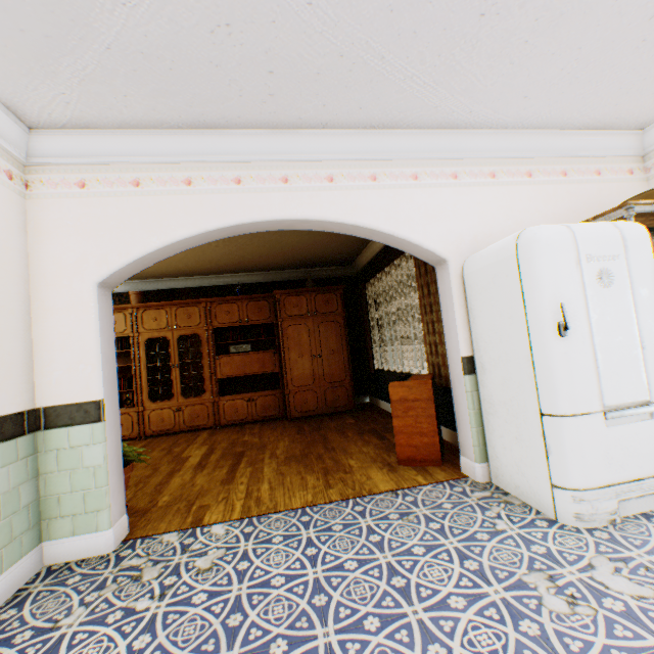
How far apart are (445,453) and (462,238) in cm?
236

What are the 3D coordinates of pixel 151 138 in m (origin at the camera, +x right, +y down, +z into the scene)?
(-1.41, -1.51, 2.62)

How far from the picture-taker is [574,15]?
2.03 metres

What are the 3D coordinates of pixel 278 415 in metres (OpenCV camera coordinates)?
(-0.98, 1.79, 6.63)

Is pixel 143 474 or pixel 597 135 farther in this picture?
pixel 143 474

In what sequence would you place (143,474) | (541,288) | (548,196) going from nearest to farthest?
(541,288)
(548,196)
(143,474)

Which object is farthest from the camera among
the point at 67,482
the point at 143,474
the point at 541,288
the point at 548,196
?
the point at 143,474

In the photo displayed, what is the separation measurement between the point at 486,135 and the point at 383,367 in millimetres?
4563

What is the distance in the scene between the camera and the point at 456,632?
1.47m

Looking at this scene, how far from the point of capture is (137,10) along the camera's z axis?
1.73 metres

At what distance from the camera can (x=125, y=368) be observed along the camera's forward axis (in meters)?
6.59

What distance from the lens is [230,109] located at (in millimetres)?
2484

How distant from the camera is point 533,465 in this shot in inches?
93.3

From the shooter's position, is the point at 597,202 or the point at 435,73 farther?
the point at 597,202

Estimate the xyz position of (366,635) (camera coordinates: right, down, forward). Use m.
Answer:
(0.18, 1.41, 1.50)

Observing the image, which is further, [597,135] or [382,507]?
[597,135]

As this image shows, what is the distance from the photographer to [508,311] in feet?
8.12

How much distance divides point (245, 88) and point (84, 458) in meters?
2.94

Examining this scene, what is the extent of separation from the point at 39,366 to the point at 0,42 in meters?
2.01

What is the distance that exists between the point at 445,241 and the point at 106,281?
9.66 feet

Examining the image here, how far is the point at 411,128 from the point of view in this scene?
9.62ft

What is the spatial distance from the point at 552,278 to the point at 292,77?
2245 millimetres

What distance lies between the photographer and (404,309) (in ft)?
18.1
